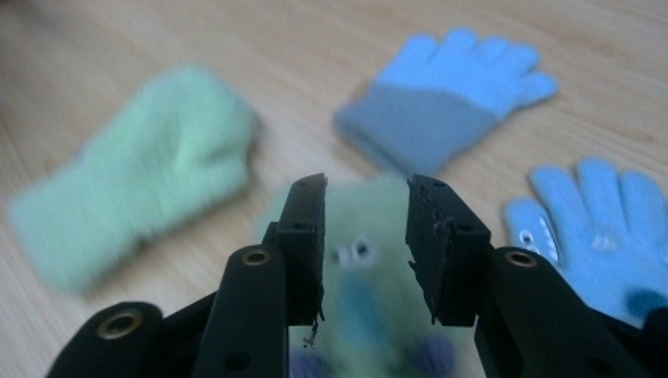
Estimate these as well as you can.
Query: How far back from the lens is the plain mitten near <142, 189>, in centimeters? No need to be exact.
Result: ~15 centimeters
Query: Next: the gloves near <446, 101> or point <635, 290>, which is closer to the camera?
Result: Point <635, 290>
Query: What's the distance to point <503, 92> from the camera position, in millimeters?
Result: ~187 millimeters
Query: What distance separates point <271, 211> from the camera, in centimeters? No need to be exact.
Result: ~16 centimeters
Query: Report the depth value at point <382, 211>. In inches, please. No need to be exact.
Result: ~6 inches
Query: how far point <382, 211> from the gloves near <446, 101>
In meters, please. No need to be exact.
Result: ~0.07 meters
